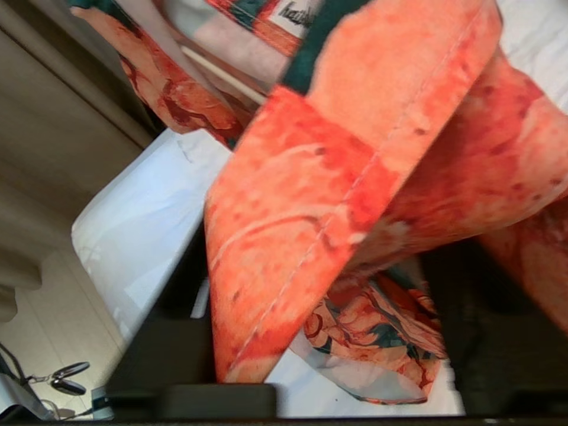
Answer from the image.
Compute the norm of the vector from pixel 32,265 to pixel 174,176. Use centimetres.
~115.3 centimetres.
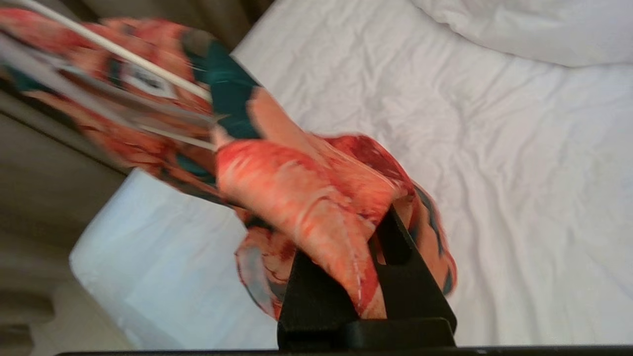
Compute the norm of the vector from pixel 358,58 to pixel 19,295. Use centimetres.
~164.4 centimetres.
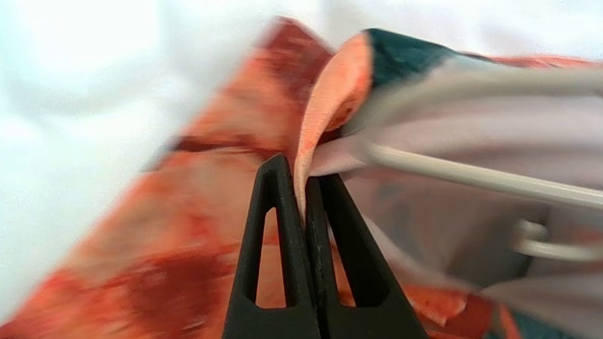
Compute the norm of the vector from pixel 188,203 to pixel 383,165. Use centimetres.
~6.8 centimetres.
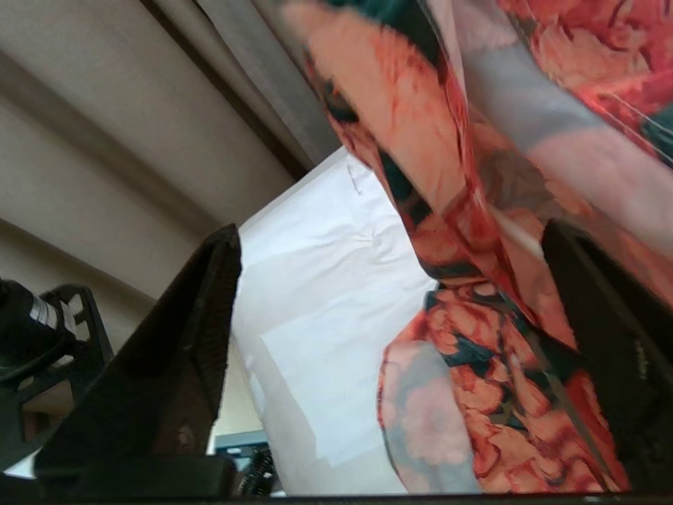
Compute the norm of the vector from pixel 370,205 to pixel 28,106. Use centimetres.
~66.8 centimetres.
